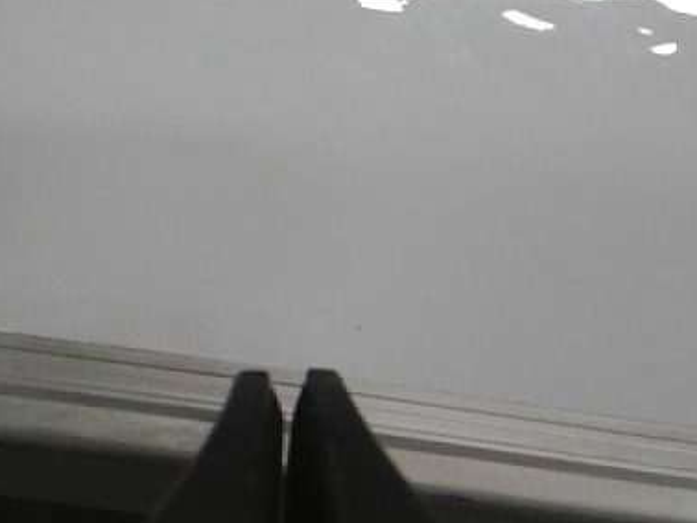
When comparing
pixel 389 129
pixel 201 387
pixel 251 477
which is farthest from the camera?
pixel 389 129

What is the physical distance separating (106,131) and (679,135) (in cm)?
11.8

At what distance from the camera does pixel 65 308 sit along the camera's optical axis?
0.580ft

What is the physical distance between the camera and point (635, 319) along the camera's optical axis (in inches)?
7.28

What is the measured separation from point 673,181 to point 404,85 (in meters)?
0.06

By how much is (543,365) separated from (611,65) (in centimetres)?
6.4

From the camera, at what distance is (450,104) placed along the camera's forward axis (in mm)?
188

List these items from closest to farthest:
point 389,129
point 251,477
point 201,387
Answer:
point 251,477
point 201,387
point 389,129

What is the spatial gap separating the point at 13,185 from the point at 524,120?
0.345ft

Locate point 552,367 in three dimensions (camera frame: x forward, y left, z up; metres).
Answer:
(0.182, -0.039, -0.020)

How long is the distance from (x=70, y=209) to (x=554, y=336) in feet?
0.33

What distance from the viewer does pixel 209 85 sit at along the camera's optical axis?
18.6 centimetres

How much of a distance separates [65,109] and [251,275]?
0.05 metres

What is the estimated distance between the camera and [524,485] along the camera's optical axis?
6.45 inches

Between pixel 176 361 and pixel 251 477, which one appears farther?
pixel 176 361

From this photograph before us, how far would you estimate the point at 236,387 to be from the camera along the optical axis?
108mm

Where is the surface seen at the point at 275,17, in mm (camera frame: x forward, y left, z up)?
(188, 15, 52)

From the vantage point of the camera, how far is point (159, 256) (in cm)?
18.0

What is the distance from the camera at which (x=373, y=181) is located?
0.609 ft

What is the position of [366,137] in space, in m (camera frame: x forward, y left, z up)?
(0.186, -0.004, 0.026)

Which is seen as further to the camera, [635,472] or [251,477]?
[635,472]

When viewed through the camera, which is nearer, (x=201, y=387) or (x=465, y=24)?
(x=201, y=387)

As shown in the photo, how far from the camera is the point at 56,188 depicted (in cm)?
18.1
